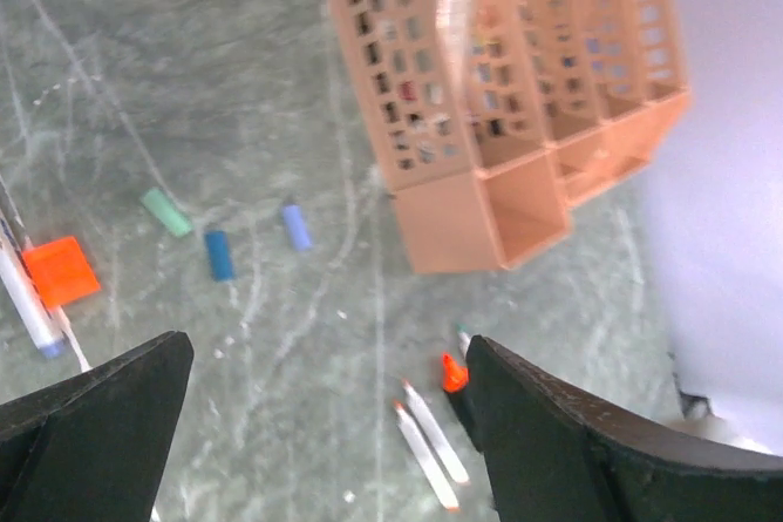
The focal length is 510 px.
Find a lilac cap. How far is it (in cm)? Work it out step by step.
Position in the image: (297, 225)
Edges: (287, 203), (303, 250)
Size in the image = sqrt((303 - 287)^2 + (250 - 203)^2) = 50 px
Physical size ≈ 3.2 cm
Depth = focal length * physical size / size in the image = 510 * 3.2 / 50 = 32.6 cm
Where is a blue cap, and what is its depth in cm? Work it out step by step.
Position in the image: (219, 255)
Edges: (214, 229), (224, 280)
Size in the image = sqrt((224 - 214)^2 + (280 - 229)^2) = 52 px
Physical size ≈ 3.1 cm
Depth = focal length * physical size / size in the image = 510 * 3.1 / 52 = 30.4 cm
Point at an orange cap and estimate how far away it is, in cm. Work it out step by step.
Position in the image: (60, 270)
Edges: (48, 242), (73, 301)
Size in the image = sqrt((73 - 48)^2 + (301 - 242)^2) = 64 px
Physical size ≈ 3.2 cm
Depth = focal length * physical size / size in the image = 510 * 3.2 / 64 = 25.5 cm
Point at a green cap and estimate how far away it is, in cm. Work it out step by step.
Position in the image: (165, 211)
Edges: (145, 191), (187, 233)
Size in the image = sqrt((187 - 145)^2 + (233 - 191)^2) = 59 px
Physical size ≈ 3.3 cm
Depth = focal length * physical size / size in the image = 510 * 3.3 / 59 = 28.5 cm
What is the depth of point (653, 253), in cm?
61.8
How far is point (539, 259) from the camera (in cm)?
49.0
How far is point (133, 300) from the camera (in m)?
0.28
